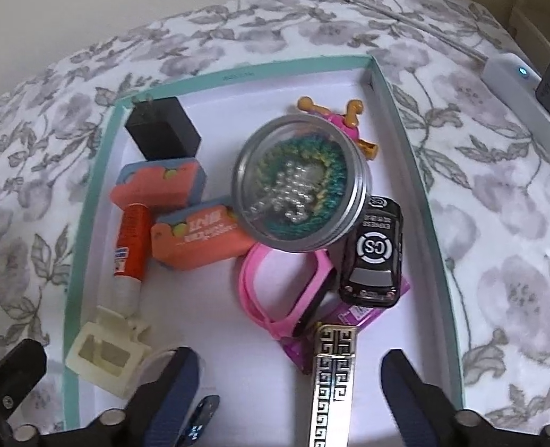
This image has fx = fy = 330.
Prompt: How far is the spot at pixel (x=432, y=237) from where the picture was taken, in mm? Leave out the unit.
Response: 169

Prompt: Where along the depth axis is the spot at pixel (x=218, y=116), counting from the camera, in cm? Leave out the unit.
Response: 27.0

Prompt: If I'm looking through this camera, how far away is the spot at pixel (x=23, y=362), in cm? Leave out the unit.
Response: 9.8

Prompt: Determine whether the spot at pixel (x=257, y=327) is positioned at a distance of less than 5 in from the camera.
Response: Nope.

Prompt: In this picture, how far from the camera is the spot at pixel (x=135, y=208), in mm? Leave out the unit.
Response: 216

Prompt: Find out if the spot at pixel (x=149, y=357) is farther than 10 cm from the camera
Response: Yep.

